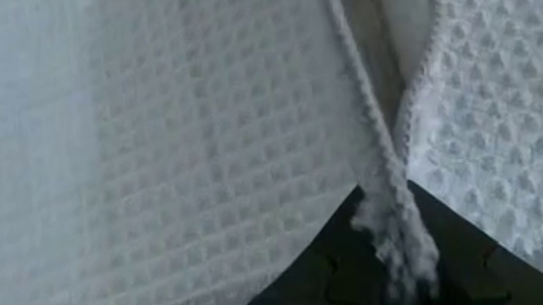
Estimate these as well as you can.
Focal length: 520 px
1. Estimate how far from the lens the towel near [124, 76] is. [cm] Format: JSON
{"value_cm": 20.6}
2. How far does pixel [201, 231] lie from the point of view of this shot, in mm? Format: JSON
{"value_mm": 175}
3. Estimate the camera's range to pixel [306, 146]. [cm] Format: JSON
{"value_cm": 16.7}
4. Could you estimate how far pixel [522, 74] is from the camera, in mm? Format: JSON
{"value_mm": 140}
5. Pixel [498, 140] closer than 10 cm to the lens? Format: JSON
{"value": false}
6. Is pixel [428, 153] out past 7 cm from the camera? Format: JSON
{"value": true}
